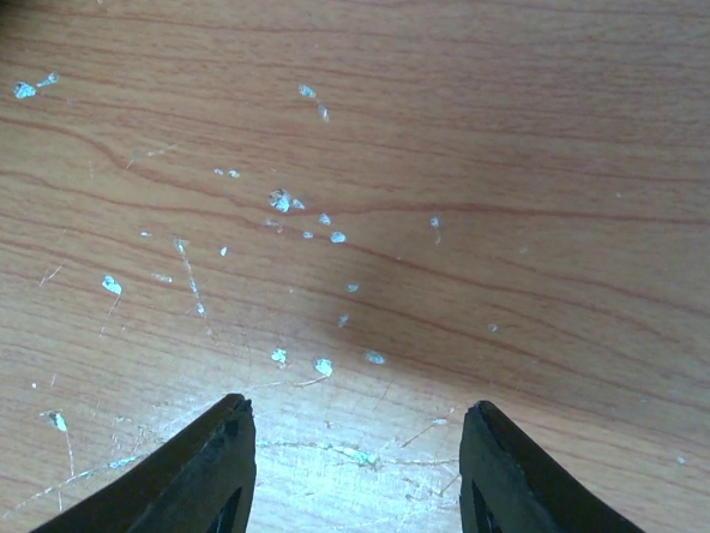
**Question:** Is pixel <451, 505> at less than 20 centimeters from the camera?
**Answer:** Yes.

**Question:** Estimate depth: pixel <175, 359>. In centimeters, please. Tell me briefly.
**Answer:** Roughly 13.0 centimeters from the viewpoint.

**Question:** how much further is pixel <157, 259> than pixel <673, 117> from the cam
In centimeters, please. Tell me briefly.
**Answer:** Close to 2.7 centimeters.

